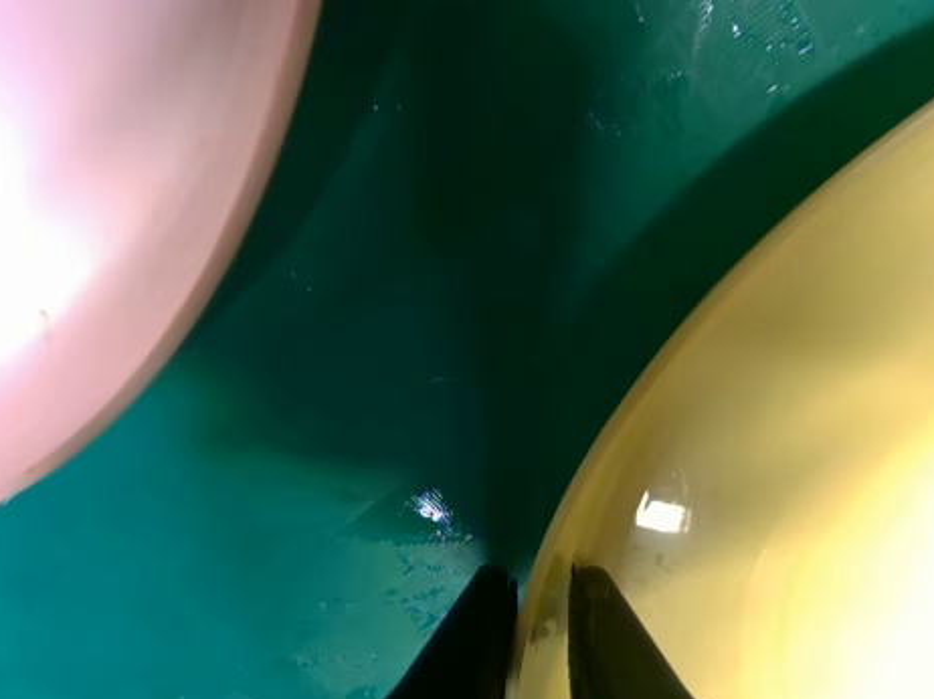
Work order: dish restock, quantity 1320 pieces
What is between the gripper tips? The yellow item's rim.
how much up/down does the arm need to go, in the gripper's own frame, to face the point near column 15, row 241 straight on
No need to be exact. Just 0.05 metres up.
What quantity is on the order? 1320 pieces
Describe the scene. A close-up shows parts of two smooth, rounded items, one pink at the upper left and one yellow at the right, on a shiny green-teal surface. Two dark gripper tips reach in from the bottom, on either side of the yellow item's rim. Bright reflections and dark shadows cross the scene.
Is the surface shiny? Yes, it shows reflections.
